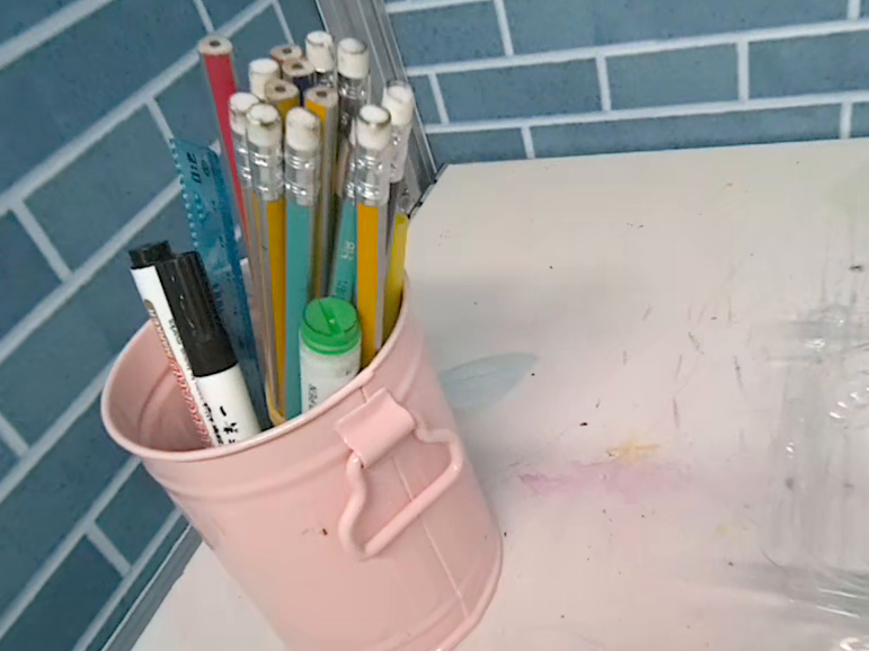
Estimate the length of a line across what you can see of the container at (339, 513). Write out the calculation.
Physical size: about 8.2 cm
Edge pixels: (216, 555), (435, 375)
Size in the image = sqrt((435 - 216)^2 + (555 - 375)^2) = 283 px
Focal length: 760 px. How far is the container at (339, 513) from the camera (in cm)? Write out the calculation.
Depth = focal length * physical size / size in the image = 760 * 8.2 / 283 = 22.0 cm
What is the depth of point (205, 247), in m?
0.233
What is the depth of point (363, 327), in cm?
20.2
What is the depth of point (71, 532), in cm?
35.5
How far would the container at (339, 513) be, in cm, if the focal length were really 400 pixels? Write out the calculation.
Depth = focal length * physical size / size in the image = 400 * 8.2 / 283 = 11.6 cm
